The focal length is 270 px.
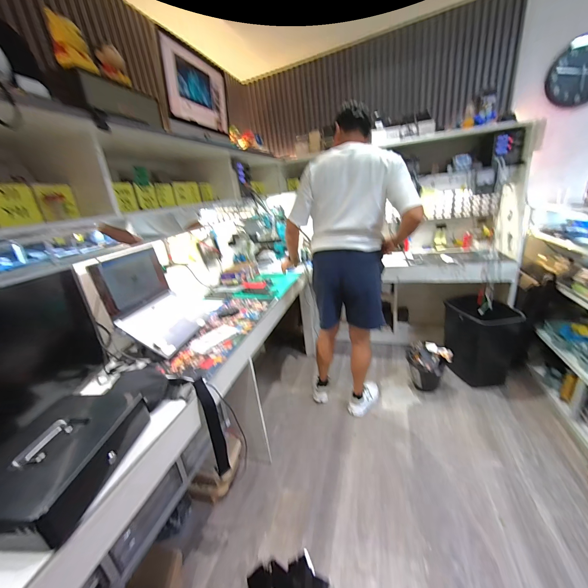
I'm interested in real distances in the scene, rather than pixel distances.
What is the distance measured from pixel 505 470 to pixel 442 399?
0.452 m

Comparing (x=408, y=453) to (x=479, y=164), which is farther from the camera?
(x=479, y=164)

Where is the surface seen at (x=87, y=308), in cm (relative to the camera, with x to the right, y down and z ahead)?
(-70.1, 5.0, 90.6)

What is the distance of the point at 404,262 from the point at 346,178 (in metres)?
0.874

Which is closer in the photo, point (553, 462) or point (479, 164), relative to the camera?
point (553, 462)

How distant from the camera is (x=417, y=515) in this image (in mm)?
1079

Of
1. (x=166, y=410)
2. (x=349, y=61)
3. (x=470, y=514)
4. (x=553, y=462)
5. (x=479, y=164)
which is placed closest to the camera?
(x=166, y=410)

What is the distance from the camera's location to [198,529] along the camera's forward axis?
1156 millimetres

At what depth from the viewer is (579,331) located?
4.999 feet

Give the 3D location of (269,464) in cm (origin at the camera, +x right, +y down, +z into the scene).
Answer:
(-12.0, 83.6, 130.9)

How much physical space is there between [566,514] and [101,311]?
1.881 metres

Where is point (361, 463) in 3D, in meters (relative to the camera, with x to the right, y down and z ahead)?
(0.331, 0.831, 1.310)

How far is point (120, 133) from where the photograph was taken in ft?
3.397

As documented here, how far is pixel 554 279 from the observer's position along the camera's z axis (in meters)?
1.525

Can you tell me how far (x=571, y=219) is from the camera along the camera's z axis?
5.776ft

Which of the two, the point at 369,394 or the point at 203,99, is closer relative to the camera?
the point at 203,99

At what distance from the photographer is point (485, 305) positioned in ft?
5.446

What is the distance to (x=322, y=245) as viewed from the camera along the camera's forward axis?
1.278 m

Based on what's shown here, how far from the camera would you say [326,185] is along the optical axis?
1.183 m

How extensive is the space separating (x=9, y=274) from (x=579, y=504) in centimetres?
337.3

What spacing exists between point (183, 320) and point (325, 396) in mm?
1015

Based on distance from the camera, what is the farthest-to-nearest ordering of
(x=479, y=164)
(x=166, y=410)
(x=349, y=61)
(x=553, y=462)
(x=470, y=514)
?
(x=349, y=61)
(x=479, y=164)
(x=553, y=462)
(x=470, y=514)
(x=166, y=410)

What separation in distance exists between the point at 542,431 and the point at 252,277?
1781 millimetres
